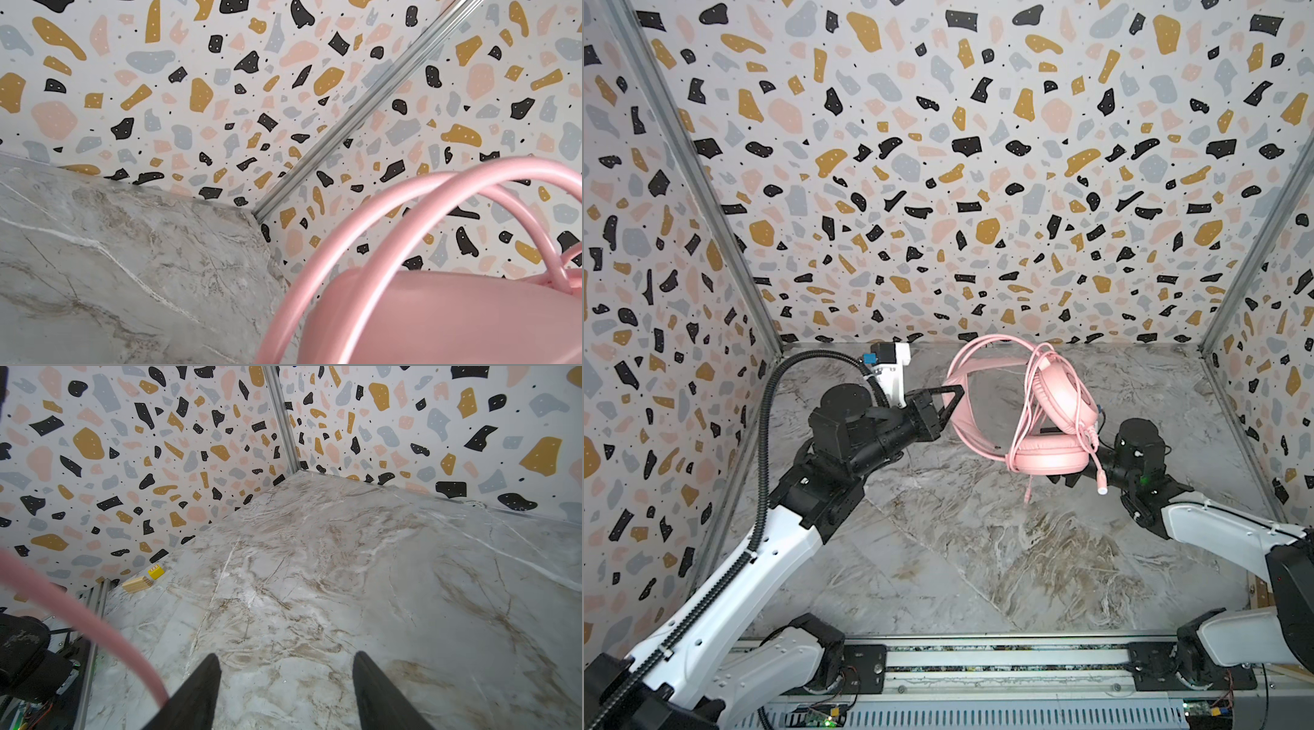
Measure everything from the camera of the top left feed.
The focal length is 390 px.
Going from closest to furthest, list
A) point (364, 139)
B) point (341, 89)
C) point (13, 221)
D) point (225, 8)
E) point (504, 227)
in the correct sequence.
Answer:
1. point (13, 221)
2. point (225, 8)
3. point (504, 227)
4. point (341, 89)
5. point (364, 139)

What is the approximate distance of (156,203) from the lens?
0.704m

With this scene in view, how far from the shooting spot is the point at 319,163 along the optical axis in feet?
3.039

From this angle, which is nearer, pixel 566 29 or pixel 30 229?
pixel 30 229

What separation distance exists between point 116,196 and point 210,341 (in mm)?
265

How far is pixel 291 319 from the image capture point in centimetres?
9.1

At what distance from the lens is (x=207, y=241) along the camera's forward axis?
0.733 m

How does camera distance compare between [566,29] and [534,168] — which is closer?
[534,168]

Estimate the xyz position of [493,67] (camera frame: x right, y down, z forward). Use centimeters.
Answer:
(38.5, -19.7, 76.7)

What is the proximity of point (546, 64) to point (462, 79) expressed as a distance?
14.0 centimetres

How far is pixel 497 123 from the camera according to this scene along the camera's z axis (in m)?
0.748

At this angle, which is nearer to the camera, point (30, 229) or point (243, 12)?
point (30, 229)

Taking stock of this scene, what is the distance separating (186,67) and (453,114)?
1.672ft

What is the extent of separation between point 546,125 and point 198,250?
0.659 meters

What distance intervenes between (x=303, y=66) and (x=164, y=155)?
0.286 meters

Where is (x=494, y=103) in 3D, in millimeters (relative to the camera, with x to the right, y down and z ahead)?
(387, -133, 757)

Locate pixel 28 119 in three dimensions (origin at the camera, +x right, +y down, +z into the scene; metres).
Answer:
(-0.349, -0.072, 0.553)

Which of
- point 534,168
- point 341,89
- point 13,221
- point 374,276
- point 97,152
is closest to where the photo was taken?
point 374,276

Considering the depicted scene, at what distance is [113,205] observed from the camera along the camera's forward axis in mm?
622

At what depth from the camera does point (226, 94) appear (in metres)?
0.688

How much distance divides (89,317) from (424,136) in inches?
26.30

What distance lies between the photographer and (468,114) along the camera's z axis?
77.8 cm

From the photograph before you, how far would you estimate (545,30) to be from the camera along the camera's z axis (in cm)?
73.0
